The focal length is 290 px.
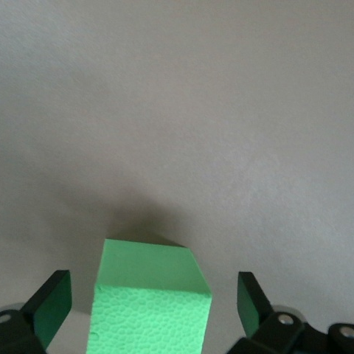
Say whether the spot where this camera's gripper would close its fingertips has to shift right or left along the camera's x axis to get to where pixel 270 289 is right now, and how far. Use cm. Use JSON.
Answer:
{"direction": "right", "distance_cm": 8.4}

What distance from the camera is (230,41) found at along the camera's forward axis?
7.37 inches

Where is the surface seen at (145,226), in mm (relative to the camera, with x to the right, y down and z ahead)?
(-22, 34, 197)

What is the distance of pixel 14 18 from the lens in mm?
168

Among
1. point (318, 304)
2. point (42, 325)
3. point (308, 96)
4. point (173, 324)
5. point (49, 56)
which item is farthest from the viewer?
point (318, 304)

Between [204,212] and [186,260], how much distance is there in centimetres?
3.7

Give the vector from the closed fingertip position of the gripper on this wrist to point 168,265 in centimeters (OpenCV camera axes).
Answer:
(0.8, -1.2, 0.5)

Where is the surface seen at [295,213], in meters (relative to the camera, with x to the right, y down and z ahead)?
(0.087, 0.027, 0.211)

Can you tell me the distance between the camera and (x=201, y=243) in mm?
204

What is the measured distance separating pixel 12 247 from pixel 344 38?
10.45 inches

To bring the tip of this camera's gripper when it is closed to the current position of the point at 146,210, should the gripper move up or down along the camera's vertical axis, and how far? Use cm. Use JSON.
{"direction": "up", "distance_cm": 4.1}

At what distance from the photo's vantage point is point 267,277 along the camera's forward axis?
21.5cm

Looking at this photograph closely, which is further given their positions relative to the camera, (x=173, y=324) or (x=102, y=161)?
(x=102, y=161)

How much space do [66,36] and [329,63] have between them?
0.174 meters

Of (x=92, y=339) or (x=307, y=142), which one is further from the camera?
(x=307, y=142)

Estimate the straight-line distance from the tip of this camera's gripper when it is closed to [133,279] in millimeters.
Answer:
24

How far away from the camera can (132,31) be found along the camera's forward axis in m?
0.178

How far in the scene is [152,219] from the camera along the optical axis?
196mm

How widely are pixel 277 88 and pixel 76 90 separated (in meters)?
0.133

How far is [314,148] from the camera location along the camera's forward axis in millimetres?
206

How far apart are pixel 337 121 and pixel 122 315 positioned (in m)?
0.190

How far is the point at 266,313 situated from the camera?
0.373ft

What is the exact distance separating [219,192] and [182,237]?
0.136ft

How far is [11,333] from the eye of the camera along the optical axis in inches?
3.70

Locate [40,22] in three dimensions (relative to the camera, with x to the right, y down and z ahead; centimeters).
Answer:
(-8.2, -9.3, 17.0)

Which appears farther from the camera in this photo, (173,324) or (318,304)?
(318,304)

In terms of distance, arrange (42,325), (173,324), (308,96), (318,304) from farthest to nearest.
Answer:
1. (318,304)
2. (308,96)
3. (173,324)
4. (42,325)
